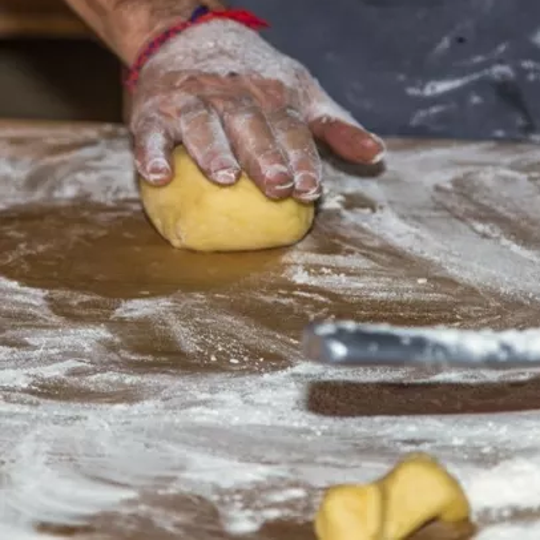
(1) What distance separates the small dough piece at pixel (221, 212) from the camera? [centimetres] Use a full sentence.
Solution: The estimated depth of the small dough piece at pixel (221, 212) from the camera is 102.5 cm.
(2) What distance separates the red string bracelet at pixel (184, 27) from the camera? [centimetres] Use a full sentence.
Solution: The estimated depth of the red string bracelet at pixel (184, 27) from the camera is 110.9 cm.
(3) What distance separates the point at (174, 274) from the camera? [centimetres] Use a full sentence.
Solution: The estimated depth of the point at (174, 274) from the camera is 101.1 cm.
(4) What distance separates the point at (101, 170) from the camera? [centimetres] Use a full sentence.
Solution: The estimated depth of the point at (101, 170) from the camera is 115.0 cm.
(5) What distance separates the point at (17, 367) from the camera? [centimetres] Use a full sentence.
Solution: The estimated depth of the point at (17, 367) from the camera is 90.6 cm.
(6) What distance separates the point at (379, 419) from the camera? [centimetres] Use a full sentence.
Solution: The estimated depth of the point at (379, 419) from the camera is 86.7 cm.
